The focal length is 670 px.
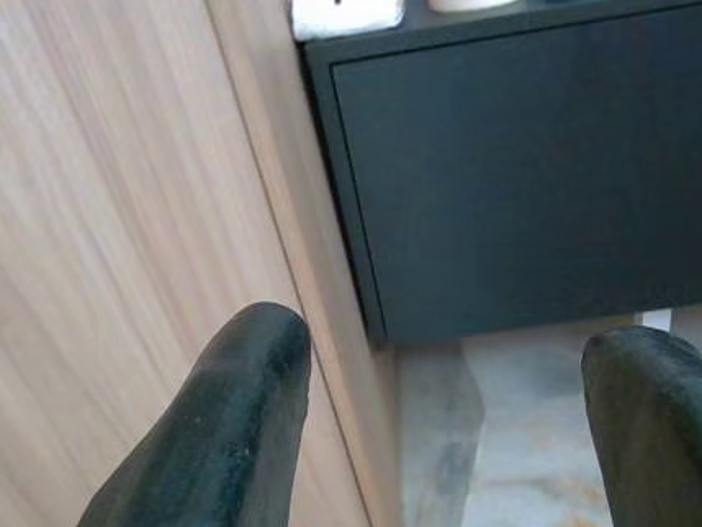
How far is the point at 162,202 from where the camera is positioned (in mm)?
489

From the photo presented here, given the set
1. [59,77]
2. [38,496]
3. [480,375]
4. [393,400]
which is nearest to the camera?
[59,77]

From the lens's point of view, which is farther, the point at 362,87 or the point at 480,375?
the point at 480,375

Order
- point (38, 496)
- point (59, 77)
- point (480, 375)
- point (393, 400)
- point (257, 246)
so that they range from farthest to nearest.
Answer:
point (480, 375)
point (393, 400)
point (38, 496)
point (257, 246)
point (59, 77)

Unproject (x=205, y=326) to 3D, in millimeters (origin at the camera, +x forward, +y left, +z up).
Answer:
(550, 119, -52)

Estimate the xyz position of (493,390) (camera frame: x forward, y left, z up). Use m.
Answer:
(0.980, -0.213, -0.191)

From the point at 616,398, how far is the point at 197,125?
0.408 metres

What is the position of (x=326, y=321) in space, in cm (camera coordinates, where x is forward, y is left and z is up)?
(54.8, 2.0, -4.8)

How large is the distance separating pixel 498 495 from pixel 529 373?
232 millimetres

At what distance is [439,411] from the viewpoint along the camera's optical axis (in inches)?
38.00

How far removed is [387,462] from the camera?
748 mm

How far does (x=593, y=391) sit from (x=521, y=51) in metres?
0.547

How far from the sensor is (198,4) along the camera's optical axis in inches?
16.38

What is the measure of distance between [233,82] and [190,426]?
40.1cm

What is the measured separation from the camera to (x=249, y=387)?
0.076 metres

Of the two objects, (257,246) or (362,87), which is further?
(362,87)

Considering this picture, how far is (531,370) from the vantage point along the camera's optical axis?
1.003 metres

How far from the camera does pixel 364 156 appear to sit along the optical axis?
645mm

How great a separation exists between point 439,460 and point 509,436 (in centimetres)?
10.5

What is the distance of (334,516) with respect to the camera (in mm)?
677

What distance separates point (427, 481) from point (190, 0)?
0.661 meters

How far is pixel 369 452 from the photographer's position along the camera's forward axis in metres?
0.646
